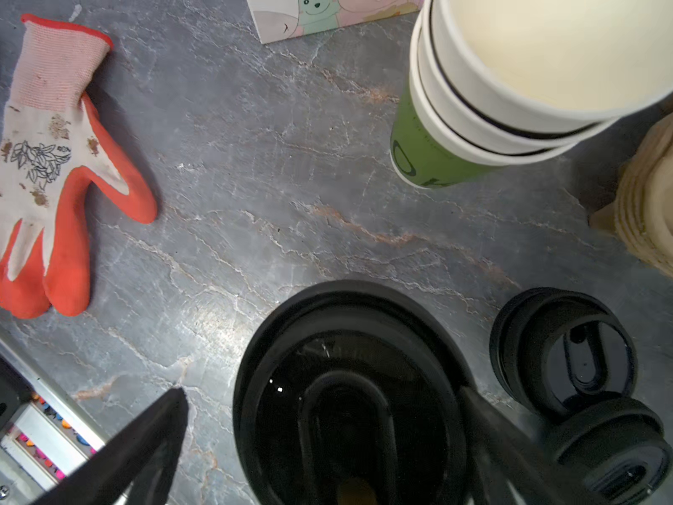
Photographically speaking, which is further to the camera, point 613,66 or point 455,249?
point 455,249

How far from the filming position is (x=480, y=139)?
118 millimetres

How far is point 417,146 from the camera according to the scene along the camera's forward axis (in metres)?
0.16

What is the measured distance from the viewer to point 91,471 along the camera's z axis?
59 millimetres

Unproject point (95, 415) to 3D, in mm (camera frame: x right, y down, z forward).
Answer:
(-197, 124, 220)

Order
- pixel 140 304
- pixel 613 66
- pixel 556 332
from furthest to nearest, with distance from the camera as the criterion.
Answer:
1. pixel 140 304
2. pixel 556 332
3. pixel 613 66

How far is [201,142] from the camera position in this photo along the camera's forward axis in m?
0.23

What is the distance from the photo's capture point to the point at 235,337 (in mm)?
225

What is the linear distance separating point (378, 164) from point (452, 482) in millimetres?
194

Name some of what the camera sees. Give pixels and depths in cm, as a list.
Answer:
- lids (561, 349): 20.1 cm
- glove (37, 175): 20.2 cm

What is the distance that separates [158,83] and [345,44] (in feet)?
0.53

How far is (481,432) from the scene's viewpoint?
86 millimetres

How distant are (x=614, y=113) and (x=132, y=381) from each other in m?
0.31

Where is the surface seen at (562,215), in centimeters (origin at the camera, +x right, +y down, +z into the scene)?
(17.9, -2.8, 23.8)

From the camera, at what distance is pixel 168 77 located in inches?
8.98

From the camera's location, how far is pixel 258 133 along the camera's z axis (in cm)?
23.0

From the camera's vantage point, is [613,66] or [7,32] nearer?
[613,66]

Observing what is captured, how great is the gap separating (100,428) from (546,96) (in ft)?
1.11
